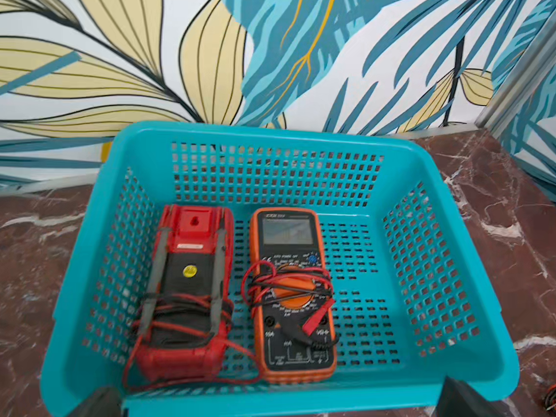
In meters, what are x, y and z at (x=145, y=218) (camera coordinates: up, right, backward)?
(-0.010, -0.144, -0.360)

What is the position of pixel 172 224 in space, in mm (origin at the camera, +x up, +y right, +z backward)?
(-16, -109, -344)

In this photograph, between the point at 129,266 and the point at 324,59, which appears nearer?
the point at 129,266

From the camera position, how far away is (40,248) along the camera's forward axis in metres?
0.371

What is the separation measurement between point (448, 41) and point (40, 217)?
59.9cm

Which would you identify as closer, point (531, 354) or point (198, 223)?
point (198, 223)

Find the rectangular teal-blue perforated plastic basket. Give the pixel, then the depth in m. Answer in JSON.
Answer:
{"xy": [273, 408], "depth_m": 0.221}

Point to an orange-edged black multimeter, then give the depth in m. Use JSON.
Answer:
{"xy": [292, 293], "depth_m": 0.327}

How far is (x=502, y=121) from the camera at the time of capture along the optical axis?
0.638 meters

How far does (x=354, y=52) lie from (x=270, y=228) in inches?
10.33

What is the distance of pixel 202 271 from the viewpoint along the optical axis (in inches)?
12.79

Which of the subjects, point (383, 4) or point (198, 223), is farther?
point (383, 4)

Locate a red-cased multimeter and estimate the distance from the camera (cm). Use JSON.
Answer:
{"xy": [188, 293], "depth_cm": 30.5}

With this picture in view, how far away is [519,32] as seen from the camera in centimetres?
52.3

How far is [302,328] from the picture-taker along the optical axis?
30.5 cm

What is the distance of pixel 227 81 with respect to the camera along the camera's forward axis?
1.390ft

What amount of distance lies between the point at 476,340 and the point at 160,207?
354 mm

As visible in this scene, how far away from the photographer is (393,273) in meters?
0.405

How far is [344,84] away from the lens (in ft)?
1.605

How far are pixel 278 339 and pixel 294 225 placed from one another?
0.400 ft
